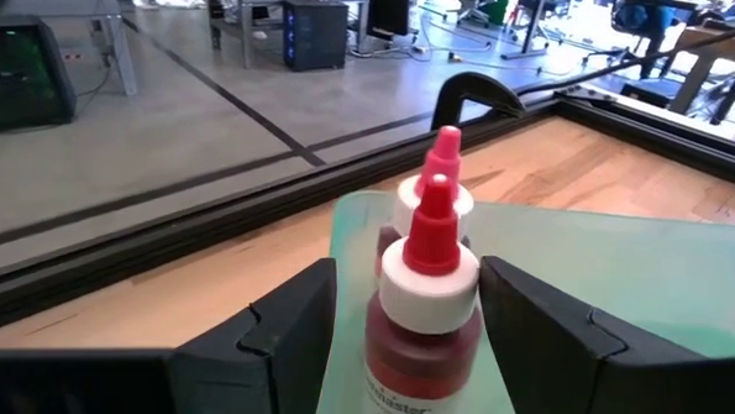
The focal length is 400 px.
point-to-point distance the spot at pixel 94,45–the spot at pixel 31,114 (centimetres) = 98.2
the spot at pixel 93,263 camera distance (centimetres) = 20.8
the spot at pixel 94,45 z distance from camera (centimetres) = 269.9
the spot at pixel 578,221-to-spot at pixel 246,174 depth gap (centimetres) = 162.2
